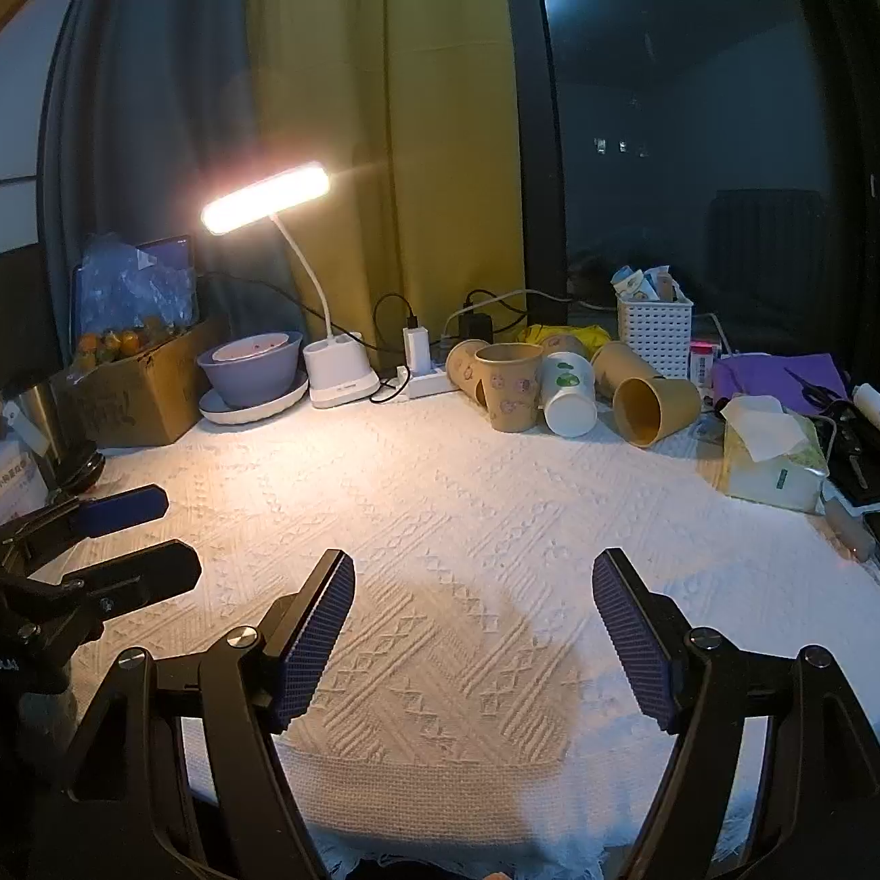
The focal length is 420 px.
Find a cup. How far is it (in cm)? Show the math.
Position in the image: (507, 365)
Endpoints: (482, 387), (538, 387)
Apparent size = 538 − 482 = 56 px
Actual size ≈ 5.9 cm
Depth = focal length × actual size ÷ apparent size = 420 × 5.9 ÷ 56 = 44.2 cm
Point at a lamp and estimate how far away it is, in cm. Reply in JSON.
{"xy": [338, 365], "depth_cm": 57.6}
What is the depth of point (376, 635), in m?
0.230
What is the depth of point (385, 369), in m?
0.621
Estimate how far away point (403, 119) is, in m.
0.442
